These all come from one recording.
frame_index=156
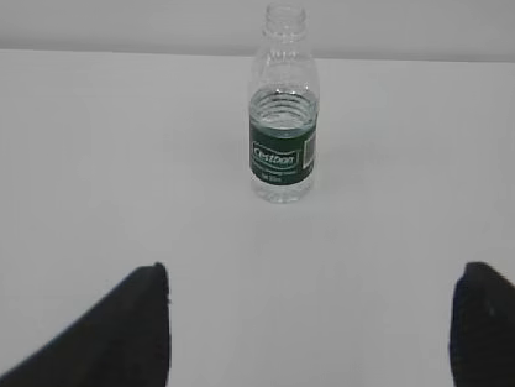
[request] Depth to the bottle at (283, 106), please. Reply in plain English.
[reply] It's roughly 0.479 metres from the lens.
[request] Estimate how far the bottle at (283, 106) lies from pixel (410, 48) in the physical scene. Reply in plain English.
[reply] The distance is about 0.318 metres.
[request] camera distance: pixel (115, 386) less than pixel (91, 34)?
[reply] Yep.
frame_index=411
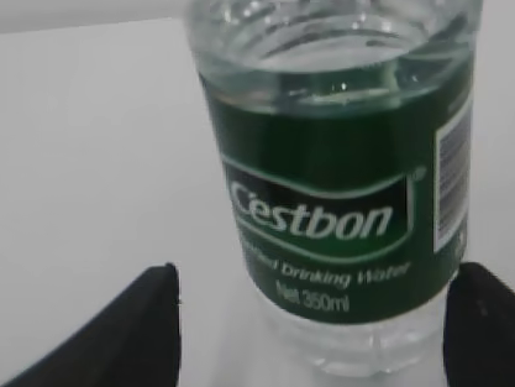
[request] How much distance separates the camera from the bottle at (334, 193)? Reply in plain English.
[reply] Roughly 0.114 metres.
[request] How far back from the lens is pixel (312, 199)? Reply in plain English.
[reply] Estimated at 0.116 metres.
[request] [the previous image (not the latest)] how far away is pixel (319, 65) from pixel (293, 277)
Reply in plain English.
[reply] Straight line: 0.316 metres.
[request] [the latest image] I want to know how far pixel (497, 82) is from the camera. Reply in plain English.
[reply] Close to 0.256 metres.
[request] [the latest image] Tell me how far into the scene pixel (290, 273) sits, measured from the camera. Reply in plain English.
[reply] Close to 0.132 metres.
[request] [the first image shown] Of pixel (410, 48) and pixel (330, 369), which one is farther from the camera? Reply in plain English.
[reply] My answer is pixel (410, 48).
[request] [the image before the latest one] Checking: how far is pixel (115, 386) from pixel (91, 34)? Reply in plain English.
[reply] That's roughly 0.694 metres.
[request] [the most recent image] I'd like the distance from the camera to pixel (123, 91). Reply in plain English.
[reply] 0.303 metres, roughly.
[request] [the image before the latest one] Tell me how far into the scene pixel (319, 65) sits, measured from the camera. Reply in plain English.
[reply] Roughly 0.709 metres from the viewpoint.
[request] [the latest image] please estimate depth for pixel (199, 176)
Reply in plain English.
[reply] The camera is 0.237 metres from pixel (199, 176).
